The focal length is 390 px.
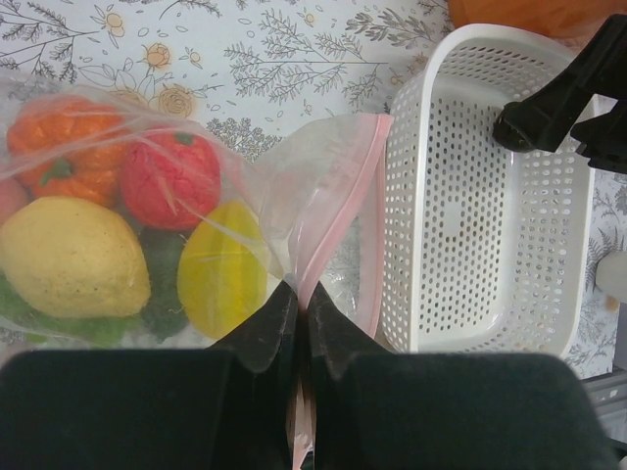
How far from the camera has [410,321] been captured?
334mm

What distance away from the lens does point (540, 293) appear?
18.15 inches

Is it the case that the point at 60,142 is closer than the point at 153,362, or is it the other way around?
the point at 153,362

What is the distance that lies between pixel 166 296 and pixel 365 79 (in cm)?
28.3

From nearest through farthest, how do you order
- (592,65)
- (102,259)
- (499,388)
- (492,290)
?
(499,388)
(102,259)
(592,65)
(492,290)

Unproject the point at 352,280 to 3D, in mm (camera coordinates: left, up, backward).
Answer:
(-49, -44, -403)

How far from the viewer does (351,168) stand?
150mm

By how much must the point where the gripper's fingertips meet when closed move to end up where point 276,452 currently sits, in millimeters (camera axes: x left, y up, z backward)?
(4, -20, 81)

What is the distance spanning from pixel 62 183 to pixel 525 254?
0.490 metres

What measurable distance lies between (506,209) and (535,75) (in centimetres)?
15.6

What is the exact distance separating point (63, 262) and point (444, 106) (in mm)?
393

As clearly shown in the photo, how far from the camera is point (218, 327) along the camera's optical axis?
0.852ft

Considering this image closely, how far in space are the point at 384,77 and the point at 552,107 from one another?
0.158m

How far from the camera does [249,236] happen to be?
0.851 feet

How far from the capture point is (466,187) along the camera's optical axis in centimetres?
45.1

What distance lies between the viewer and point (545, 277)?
17.94 inches

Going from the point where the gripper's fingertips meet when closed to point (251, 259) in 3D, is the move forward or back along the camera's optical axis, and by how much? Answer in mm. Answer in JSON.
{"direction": "forward", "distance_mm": 110}

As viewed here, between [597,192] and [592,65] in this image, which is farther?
[597,192]

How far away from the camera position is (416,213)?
324mm

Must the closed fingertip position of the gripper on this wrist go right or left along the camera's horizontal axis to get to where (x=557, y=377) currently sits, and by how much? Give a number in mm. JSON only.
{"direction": "right", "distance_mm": 23}

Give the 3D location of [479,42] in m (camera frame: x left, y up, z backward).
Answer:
(-0.157, 0.177, -0.343)

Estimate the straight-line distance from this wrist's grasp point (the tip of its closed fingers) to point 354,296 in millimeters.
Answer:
263

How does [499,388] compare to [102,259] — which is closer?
[499,388]

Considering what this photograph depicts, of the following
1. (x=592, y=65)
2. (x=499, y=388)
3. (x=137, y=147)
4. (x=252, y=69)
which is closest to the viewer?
(x=499, y=388)

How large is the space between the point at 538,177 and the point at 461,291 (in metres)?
0.163

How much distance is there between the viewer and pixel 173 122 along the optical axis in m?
0.310

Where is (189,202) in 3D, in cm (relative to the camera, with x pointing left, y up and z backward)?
(7.6, 2.4, -25.2)
